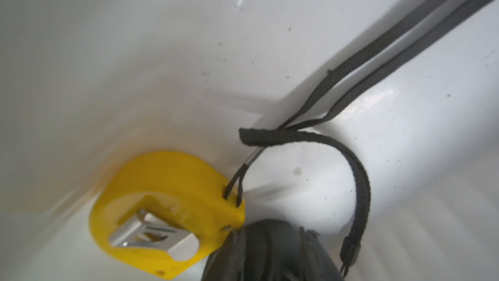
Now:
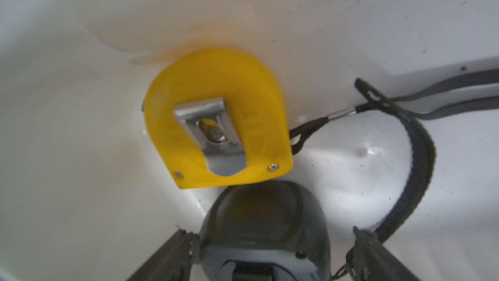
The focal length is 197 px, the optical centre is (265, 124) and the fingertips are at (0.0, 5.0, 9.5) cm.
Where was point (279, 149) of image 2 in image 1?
[216, 215]
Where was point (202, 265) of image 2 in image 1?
out of view
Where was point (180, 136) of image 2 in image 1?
[134, 249]
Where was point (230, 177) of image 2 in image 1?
[196, 255]
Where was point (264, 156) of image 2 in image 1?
[208, 226]
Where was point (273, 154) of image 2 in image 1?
[214, 221]
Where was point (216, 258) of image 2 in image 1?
out of view
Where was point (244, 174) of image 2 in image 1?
[204, 247]
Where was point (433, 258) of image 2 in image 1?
[421, 220]
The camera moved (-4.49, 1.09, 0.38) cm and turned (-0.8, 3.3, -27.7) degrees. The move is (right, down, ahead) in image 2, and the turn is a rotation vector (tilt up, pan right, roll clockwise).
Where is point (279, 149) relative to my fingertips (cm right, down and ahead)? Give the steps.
Same point in image 1: (216, 215)
Lens distortion: small
Without the rotation = (216, 215) rotated by (0.8, -3.3, 27.7) degrees = (168, 177)
Shift in x = 168 - 279 = -111 px
Pixels from centre = 168 - 265 = -97 px
Depth = (focal length * move right - pixels from centre * move ahead) / shift = (197 * (-4.49) - (-97) * 0.38) / (-111) = (-884.53 - (-36.86)) / (-111) = -847.67 / (-111) = 7.6 cm
Right of the camera = (x - centre x) * depth / focal length = (279 - 265) * 7.6 / 197 = 0.5 cm
Down from the camera = (y - centre y) * depth / focal length = (149 - 124) * 7.6 / 197 = 1.0 cm
From the fingertips = (right, down, depth) - fingertips = (0.5, 1.0, 7.6) - (0.0, 5.0, 9.5) = (0.5, -4.0, -1.9) cm
Between the fingers? no
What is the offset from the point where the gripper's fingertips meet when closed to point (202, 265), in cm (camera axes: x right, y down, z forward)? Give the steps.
Same point in image 1: out of view, so can't triangulate
Depth ~ 9.0 cm
Right of the camera ~ -2.9 cm
Down from the camera ~ 6.0 cm
From the fingertips = (right, down, depth) - fingertips = (-2.9, 6.0, 9.0) - (0.0, 5.0, 9.5) = (-2.9, 1.0, -0.5) cm
Between the fingers? maybe
